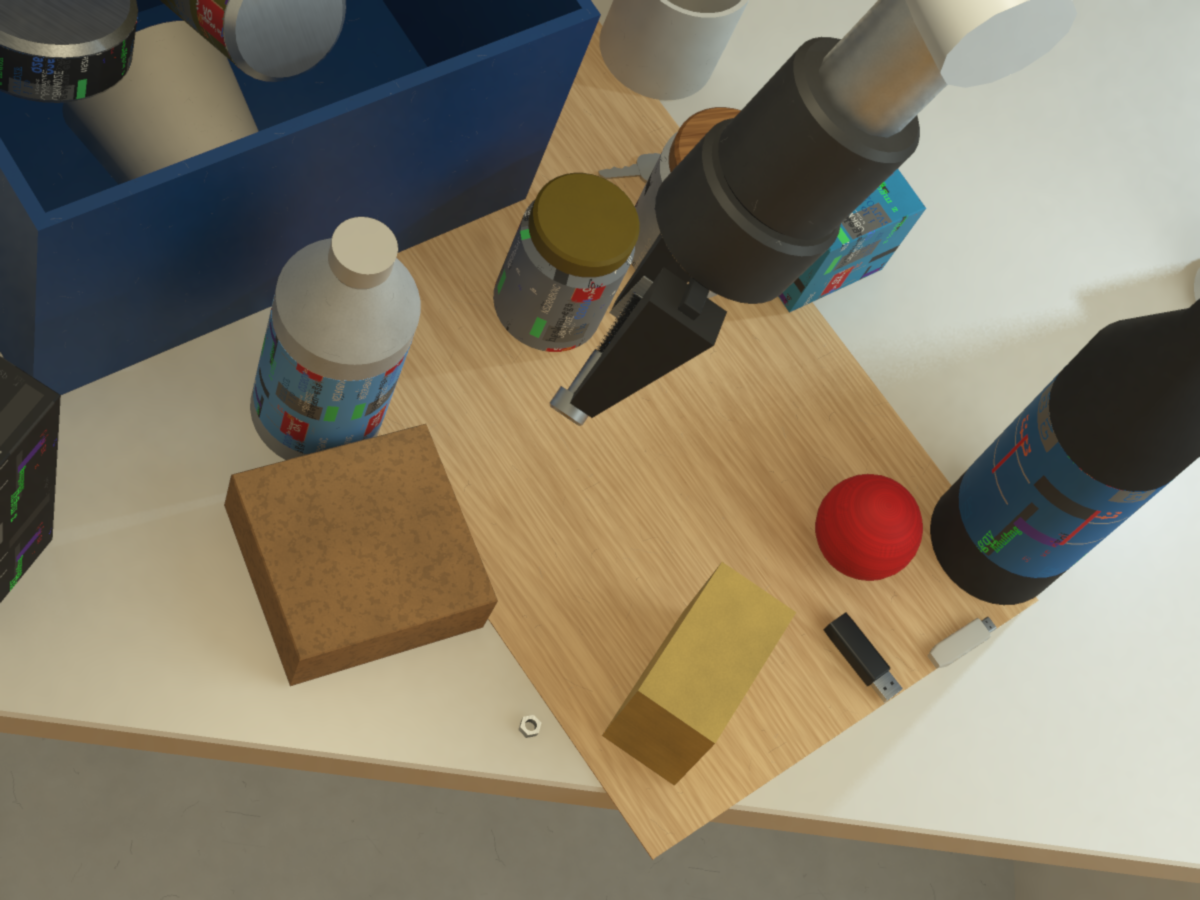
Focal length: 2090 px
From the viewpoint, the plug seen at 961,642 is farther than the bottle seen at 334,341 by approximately 15.0cm.
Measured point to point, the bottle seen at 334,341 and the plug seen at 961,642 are 38.1cm apart.
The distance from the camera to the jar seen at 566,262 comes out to 105.7cm.
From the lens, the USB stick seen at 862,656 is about 109.4cm away.
